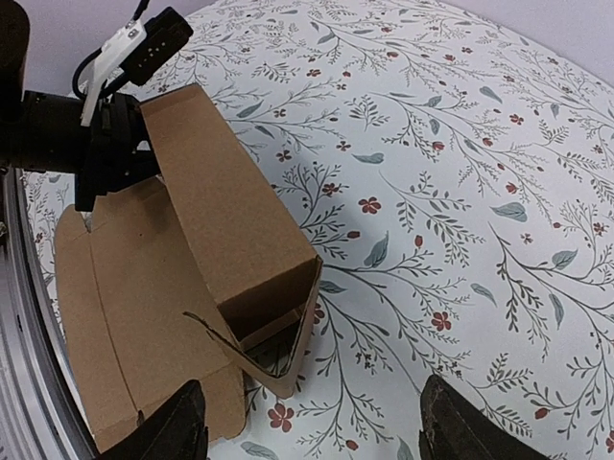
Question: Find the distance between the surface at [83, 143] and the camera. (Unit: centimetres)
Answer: 18.4 cm

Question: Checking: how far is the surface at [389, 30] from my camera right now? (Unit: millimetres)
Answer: 399 mm

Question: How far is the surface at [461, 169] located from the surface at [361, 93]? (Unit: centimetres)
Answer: 13.7 cm

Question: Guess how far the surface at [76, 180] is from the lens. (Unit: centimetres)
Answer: 19.5 cm

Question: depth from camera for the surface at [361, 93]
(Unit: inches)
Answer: 12.9 in

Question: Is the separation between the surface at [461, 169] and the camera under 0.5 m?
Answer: Yes

